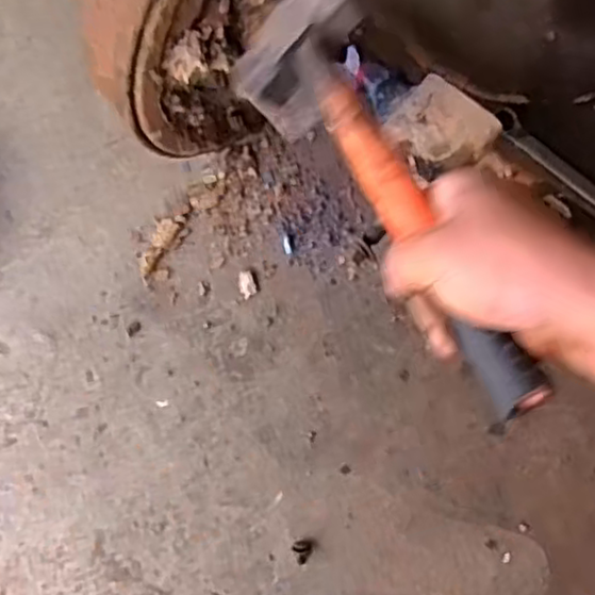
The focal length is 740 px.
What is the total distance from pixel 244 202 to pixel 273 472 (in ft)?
0.96

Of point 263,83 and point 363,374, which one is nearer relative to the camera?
point 263,83

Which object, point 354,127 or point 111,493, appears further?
point 111,493

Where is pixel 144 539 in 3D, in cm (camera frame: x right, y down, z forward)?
(-15.0, 23.7, 72.6)

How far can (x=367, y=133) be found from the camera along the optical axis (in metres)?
0.45

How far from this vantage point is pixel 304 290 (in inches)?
31.18

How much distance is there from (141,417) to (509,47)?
57.9 cm

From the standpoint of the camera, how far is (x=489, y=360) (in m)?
0.36

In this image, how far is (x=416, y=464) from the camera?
73.5cm

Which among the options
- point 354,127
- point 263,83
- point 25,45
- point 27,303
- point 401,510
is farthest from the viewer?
point 25,45

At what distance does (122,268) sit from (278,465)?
0.877 ft

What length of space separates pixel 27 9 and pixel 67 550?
0.62 meters

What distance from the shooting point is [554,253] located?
13.09 inches

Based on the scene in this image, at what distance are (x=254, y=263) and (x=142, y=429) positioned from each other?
0.685ft

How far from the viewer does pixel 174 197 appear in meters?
0.82

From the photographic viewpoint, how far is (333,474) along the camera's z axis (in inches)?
29.02

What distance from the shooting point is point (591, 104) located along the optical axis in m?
0.82

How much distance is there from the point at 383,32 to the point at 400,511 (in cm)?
48.3

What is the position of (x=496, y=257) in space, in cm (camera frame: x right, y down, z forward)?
(9.1, -1.8, 34.0)

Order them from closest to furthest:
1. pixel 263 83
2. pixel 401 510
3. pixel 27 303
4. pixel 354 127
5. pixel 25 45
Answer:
1. pixel 354 127
2. pixel 263 83
3. pixel 401 510
4. pixel 27 303
5. pixel 25 45

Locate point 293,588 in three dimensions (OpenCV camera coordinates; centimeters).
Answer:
(-0.4, 27.8, 70.7)

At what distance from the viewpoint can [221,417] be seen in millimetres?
758

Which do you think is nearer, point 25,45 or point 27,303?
point 27,303
